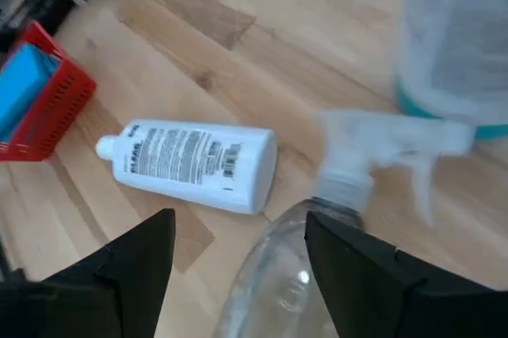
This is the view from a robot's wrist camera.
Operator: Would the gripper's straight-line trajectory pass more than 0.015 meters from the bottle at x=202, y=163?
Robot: yes
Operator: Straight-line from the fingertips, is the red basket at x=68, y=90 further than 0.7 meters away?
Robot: no
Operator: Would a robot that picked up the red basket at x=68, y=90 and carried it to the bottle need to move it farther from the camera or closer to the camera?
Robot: closer
